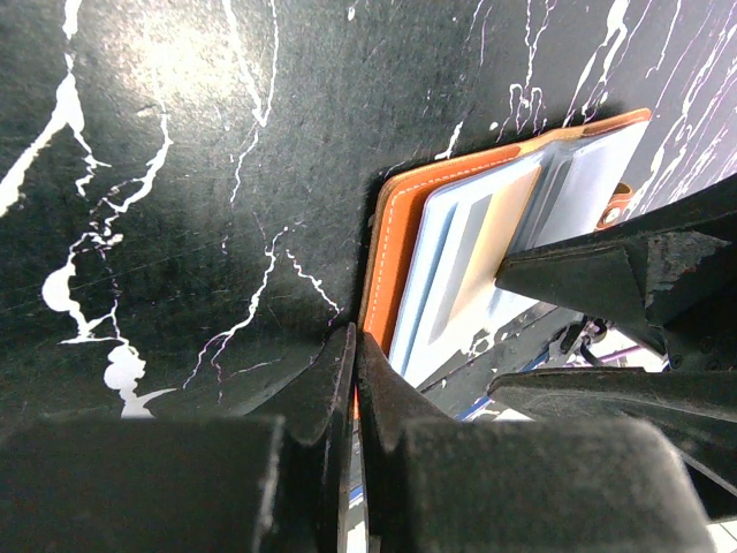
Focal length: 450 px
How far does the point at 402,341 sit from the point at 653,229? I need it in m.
My estimate is 0.096 m.
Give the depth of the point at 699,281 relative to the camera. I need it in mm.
The camera is 166 mm from the point at 699,281.
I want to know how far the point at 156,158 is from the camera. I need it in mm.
Looks like 77 mm.
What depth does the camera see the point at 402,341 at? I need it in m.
Looks like 0.157 m.
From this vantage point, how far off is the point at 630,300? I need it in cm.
Somewhere near 17.9 cm.
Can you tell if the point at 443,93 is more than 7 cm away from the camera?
Yes.
